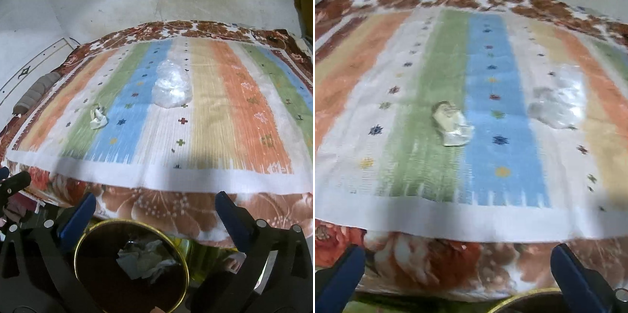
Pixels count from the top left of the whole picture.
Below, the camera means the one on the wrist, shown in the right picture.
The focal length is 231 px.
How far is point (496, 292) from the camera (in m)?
0.26
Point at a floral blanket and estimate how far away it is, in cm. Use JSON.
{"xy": [416, 266], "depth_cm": 24.5}
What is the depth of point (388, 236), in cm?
24.7
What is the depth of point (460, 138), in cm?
31.9
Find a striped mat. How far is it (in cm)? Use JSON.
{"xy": [416, 206], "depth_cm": 26.8}
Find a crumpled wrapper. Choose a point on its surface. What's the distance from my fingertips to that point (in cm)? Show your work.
Where the fingertips would meet: at (456, 243), depth ≈ 13.1 cm
Crumpled wrapper: at (451, 123), depth ≈ 31.7 cm
Forward = object depth − fingertip depth = 31.7 − 13.1 = 18.6 cm
Right of the fingertips ≈ -0.7 cm
Down from the fingertips ≈ -12.0 cm
Distance = √(forward² + right² + down²) = √(18.6² + (-0.7)² + (-12.0)²) = 22.1 cm
